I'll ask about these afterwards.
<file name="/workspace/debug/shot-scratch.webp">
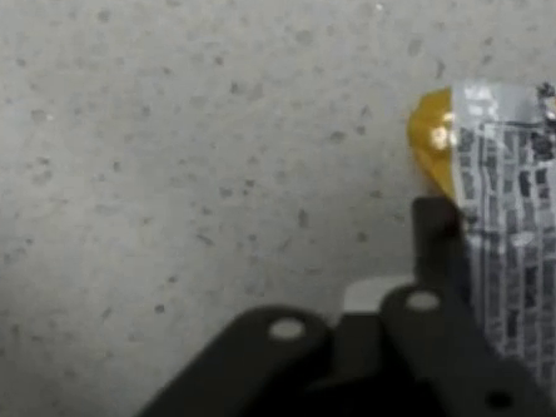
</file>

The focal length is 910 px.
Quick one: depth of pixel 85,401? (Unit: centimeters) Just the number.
23.9

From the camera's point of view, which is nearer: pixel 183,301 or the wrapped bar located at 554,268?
wrapped bar located at 554,268

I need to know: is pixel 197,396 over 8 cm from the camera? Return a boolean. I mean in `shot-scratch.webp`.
true

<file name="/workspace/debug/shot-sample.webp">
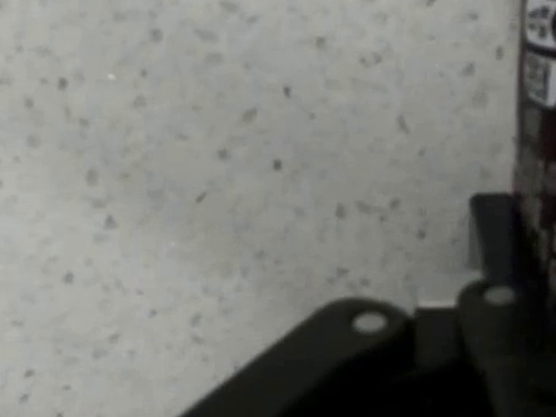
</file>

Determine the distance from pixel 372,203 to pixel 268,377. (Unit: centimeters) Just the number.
7.2

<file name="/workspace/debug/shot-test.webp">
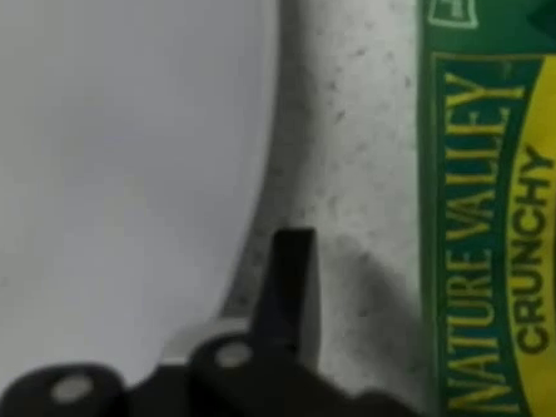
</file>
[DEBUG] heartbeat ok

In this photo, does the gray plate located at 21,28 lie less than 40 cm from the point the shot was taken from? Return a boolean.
true

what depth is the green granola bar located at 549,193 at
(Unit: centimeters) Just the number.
14.1

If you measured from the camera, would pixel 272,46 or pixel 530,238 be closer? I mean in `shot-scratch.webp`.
pixel 530,238

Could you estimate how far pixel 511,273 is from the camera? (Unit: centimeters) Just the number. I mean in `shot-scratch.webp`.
14.7

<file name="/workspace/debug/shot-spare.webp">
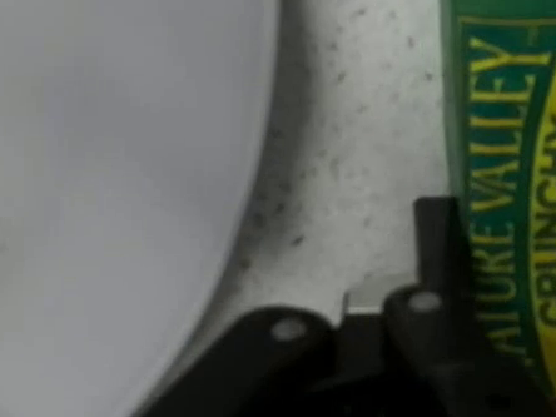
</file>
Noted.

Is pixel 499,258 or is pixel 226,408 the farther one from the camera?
pixel 499,258

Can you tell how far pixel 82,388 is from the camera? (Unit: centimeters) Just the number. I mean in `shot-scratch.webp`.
23.8

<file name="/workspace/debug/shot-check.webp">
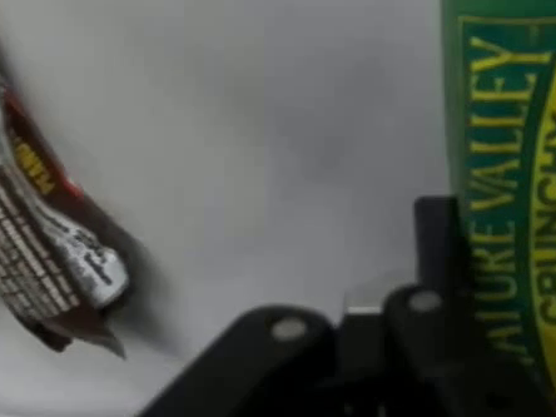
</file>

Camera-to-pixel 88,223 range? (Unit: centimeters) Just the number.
24.1

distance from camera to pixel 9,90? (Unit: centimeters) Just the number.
23.7

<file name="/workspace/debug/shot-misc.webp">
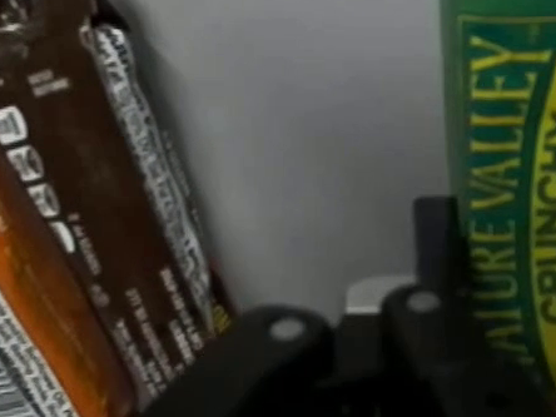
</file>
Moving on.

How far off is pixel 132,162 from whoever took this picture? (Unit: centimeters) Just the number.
19.2

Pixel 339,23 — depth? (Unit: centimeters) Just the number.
19.8

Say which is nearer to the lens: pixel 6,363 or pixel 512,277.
pixel 512,277

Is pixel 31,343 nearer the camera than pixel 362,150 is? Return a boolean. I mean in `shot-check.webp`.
false

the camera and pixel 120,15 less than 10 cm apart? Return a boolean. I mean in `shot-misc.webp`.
false

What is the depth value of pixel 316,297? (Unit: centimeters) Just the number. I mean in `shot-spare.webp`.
18.2

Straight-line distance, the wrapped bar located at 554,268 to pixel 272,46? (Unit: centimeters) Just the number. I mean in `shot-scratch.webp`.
7.4

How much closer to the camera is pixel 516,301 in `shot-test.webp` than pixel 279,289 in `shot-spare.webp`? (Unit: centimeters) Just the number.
3.4

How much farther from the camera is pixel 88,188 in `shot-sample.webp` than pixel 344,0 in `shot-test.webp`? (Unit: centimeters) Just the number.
3.1

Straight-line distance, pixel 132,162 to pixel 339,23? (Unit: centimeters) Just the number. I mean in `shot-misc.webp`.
5.3

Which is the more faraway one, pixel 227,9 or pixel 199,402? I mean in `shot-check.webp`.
pixel 227,9

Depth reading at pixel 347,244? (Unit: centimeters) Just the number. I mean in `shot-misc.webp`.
21.9

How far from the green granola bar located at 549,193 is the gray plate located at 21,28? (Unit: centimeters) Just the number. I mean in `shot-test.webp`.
9.7

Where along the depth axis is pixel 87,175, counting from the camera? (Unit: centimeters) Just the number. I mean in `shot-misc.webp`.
19.4

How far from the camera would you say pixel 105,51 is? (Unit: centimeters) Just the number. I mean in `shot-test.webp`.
16.7

